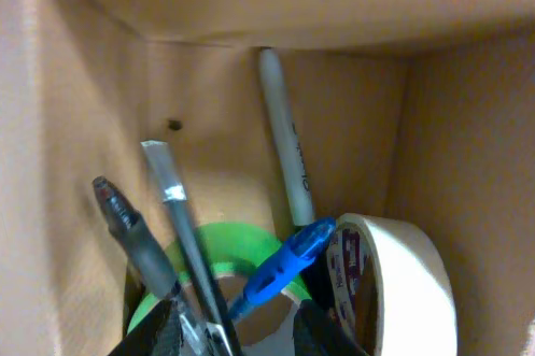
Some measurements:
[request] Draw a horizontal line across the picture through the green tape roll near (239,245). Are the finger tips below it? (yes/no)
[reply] yes
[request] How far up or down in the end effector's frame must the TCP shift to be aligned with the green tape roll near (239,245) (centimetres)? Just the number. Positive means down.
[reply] 2.2
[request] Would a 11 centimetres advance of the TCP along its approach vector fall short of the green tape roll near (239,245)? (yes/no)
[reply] no
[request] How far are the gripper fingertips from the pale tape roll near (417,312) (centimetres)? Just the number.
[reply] 5.9
